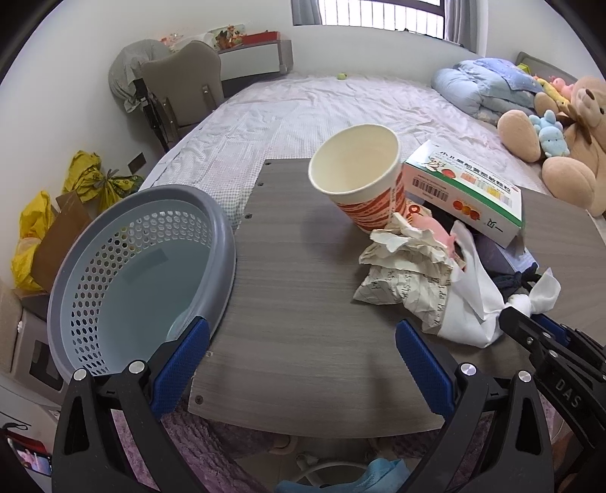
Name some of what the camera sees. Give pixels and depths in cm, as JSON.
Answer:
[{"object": "white tissue", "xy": [474, 300], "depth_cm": 13.0}, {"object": "bed", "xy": [322, 102], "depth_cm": 74.0}, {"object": "green-and-white medicine box", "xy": [466, 190], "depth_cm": 16.1}, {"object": "tilted orange-and-white paper cup", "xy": [360, 178], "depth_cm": 17.1}, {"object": "chair", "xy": [182, 87], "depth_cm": 85.6}, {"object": "grey perforated basket", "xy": [144, 266], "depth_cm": 31.8}]

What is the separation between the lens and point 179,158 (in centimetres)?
54.3

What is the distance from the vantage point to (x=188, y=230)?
296mm

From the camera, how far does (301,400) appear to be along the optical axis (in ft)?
0.44

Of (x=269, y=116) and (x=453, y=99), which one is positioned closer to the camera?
(x=269, y=116)

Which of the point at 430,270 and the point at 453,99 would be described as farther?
the point at 453,99

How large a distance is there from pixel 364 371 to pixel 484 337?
9.4 centimetres

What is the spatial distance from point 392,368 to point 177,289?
38.2 cm

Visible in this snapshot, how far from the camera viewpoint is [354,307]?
17.3 centimetres

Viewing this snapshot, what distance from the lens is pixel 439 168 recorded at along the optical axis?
0.586 ft

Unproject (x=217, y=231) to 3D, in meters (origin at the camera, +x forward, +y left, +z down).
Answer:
(0.196, 0.076, -0.020)

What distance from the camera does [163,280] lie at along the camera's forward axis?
357 millimetres

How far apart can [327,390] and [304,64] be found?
5.891 feet

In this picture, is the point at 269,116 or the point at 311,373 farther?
the point at 269,116

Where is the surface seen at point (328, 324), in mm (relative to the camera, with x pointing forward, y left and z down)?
(167, -19, 52)

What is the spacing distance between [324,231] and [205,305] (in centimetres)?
12.8

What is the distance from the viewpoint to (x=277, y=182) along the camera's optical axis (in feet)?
0.91

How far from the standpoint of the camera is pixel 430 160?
0.19 m
